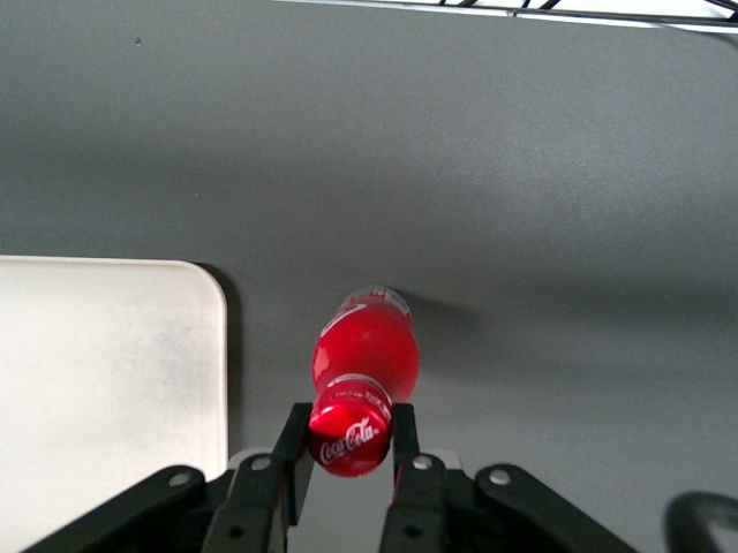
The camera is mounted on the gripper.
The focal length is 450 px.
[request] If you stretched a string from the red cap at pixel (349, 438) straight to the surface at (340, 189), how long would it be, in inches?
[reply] About 7.9in.
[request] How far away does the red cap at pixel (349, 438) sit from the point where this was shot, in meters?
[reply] About 0.132m.
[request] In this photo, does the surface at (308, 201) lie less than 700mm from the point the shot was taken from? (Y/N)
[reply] Y.
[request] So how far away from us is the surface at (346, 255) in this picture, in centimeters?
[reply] About 30.6cm.
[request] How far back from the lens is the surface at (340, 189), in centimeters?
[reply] About 30.1cm.
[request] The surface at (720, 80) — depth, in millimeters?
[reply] About 294mm.
